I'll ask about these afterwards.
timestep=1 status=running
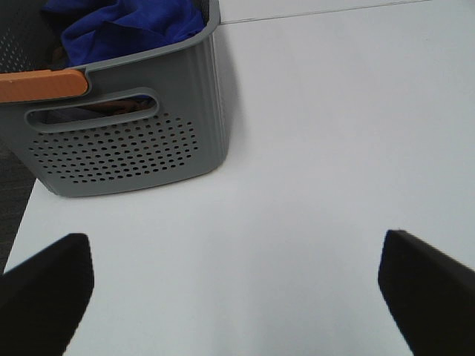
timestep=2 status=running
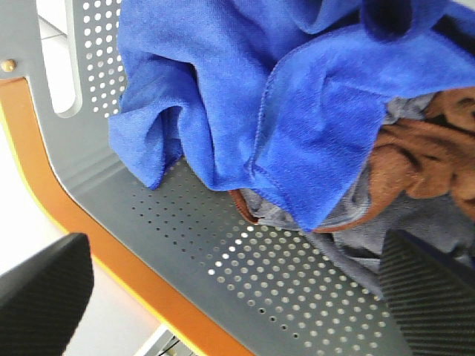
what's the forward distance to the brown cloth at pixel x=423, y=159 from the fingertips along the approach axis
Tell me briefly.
0.135 metres from the fingertips.
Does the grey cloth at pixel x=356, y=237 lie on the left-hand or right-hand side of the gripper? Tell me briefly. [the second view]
Right, that's it.
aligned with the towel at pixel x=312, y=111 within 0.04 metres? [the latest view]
No.
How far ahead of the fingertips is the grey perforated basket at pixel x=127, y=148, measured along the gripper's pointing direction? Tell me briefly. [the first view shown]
That'd be 0.268 metres.
